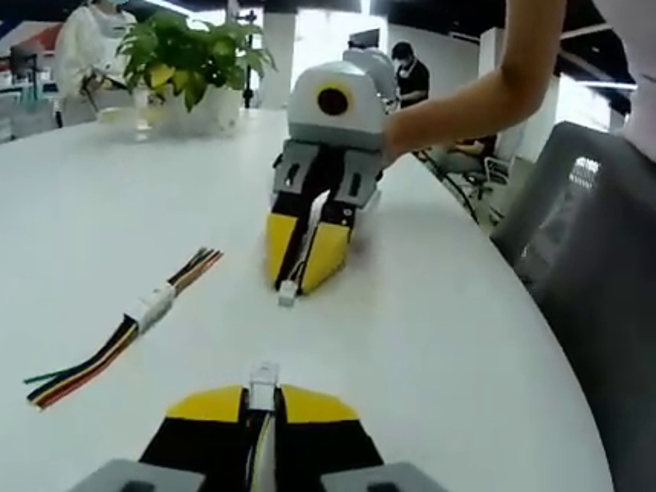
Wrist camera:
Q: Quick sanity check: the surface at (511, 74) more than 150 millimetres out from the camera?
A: Yes
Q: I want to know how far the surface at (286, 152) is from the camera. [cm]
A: The depth is 26 centimetres.
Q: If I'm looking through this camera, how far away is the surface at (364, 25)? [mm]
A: Roughly 4590 millimetres.
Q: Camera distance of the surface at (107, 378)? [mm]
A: 113 millimetres from the camera.
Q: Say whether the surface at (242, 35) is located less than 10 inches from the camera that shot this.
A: No
